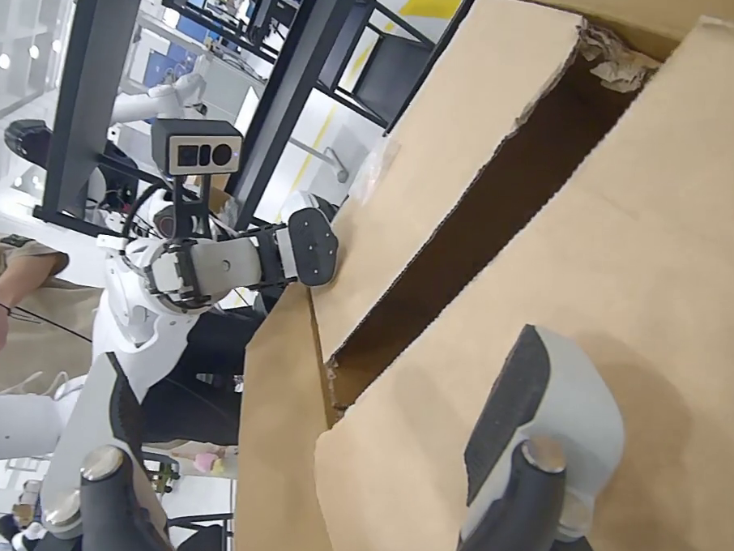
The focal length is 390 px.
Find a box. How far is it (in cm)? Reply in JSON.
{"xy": [514, 106], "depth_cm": 17.9}
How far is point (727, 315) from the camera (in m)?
0.096
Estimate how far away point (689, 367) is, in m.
0.101
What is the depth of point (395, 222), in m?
0.250
